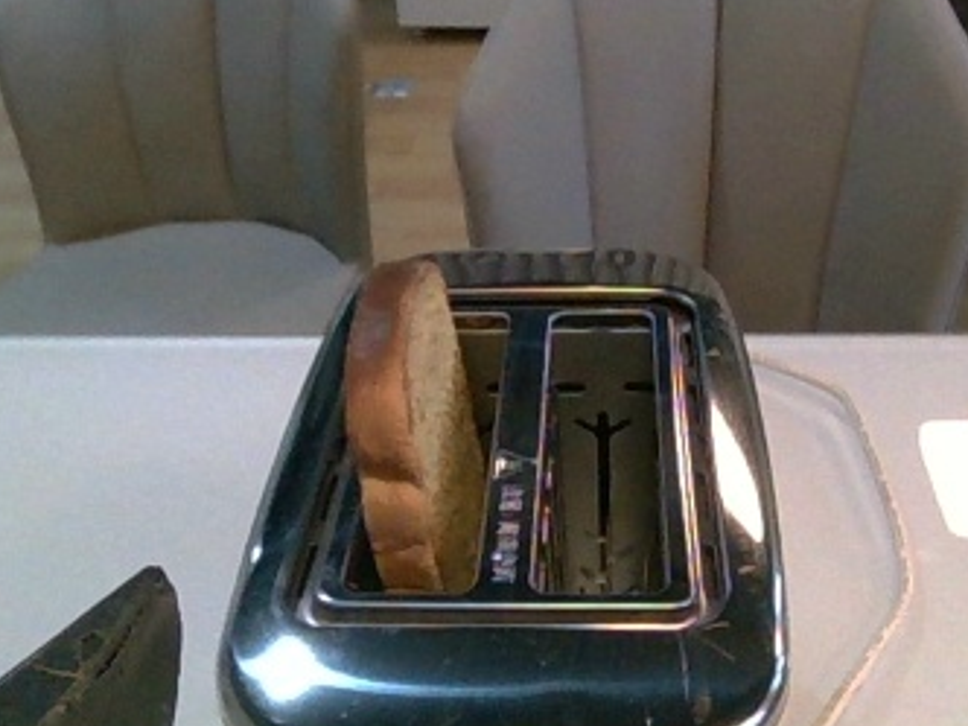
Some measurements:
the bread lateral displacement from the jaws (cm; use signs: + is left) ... 5.0
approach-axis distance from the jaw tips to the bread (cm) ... 20.1
